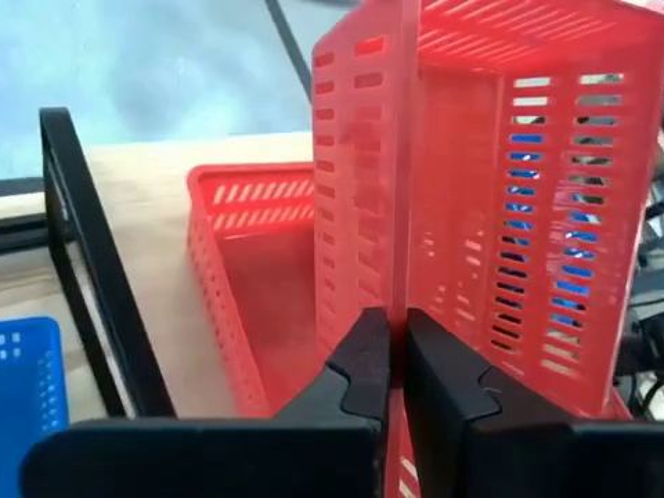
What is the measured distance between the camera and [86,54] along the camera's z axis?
1.389m

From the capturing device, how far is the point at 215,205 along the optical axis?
0.232 m

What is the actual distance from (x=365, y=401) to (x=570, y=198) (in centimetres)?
14.5

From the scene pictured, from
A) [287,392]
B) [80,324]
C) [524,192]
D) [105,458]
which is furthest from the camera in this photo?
[80,324]

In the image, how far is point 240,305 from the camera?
24.9 cm

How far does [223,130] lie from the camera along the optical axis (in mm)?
1538

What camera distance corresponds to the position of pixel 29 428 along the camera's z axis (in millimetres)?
305

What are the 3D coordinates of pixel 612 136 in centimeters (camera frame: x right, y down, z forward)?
(10.1, -4.1, 15.5)

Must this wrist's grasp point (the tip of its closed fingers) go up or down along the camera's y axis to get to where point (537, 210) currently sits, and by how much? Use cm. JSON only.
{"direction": "up", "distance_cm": 3.6}

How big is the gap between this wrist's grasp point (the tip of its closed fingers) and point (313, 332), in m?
0.163

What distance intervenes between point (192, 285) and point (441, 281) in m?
0.131

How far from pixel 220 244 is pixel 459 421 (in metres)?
0.214

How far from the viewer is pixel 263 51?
1.796 metres

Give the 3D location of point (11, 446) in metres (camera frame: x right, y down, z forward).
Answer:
(-0.204, 0.126, 0.297)

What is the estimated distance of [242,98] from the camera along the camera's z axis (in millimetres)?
1641

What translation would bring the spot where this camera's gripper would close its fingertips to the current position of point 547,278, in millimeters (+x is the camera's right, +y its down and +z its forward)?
(72, -8, 71)

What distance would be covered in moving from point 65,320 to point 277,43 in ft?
5.792

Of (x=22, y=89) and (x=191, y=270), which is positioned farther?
(x=22, y=89)

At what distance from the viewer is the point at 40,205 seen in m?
0.348

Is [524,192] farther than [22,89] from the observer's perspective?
No

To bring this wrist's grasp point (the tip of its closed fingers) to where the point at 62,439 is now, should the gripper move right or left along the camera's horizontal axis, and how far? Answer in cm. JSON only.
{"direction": "left", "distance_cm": 3.8}

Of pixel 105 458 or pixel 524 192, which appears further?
pixel 524 192

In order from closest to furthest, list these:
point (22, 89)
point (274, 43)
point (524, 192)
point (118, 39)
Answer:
point (524, 192) < point (22, 89) < point (118, 39) < point (274, 43)

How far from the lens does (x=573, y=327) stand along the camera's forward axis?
6.79 inches

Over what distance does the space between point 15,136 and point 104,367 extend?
1135mm

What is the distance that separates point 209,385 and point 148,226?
0.296ft

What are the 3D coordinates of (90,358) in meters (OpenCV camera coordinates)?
(-0.176, 0.081, 0.337)
